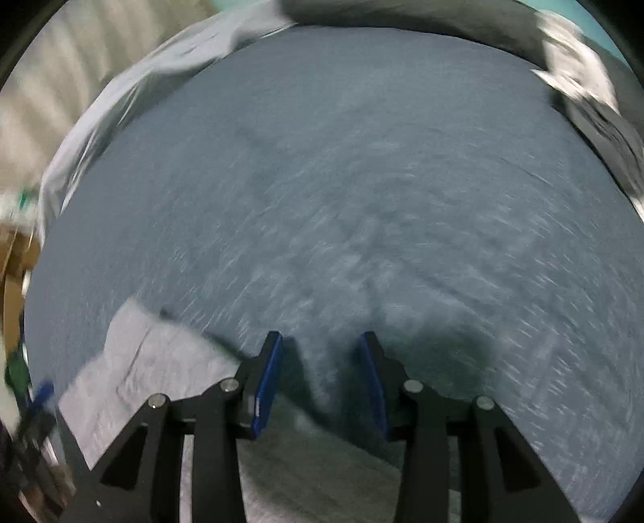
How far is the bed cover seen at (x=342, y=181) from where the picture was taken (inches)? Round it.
7 in
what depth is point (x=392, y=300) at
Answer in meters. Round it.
0.13 m
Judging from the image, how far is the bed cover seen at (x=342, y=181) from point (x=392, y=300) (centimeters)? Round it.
10 cm
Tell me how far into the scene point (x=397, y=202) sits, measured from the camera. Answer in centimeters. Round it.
16 cm
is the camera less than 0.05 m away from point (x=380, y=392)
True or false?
false
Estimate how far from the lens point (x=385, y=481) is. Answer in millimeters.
79 mm
